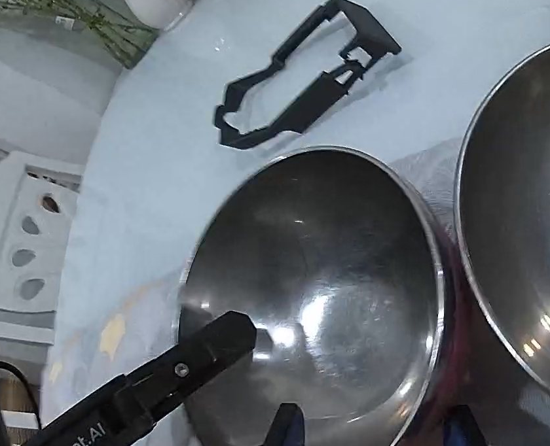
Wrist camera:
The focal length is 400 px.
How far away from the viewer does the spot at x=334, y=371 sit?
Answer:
6.1 in.
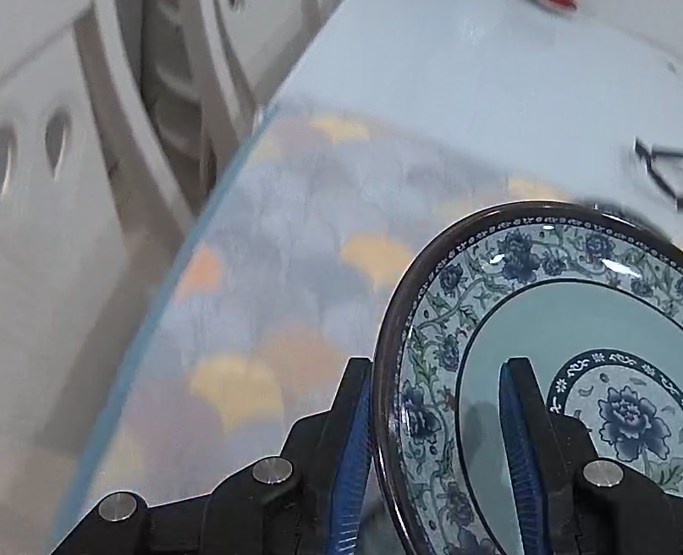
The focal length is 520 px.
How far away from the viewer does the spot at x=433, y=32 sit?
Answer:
25.5 in.
